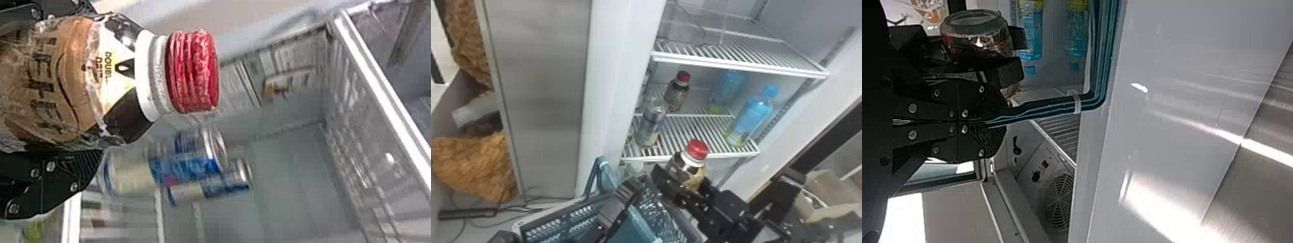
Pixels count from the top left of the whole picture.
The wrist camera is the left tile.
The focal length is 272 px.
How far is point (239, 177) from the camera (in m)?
0.385
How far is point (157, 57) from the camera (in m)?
0.115
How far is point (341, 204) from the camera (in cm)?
46.7
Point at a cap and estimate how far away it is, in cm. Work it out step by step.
Location: (193, 70)
Edge pixels: (191, 33), (191, 111)
Size in the image = 111 − 33 = 78 px
Physical size ≈ 3.4 cm
Depth = focal length × physical size ÷ size in the image = 272 × 3.4 ÷ 78 = 11.9 cm
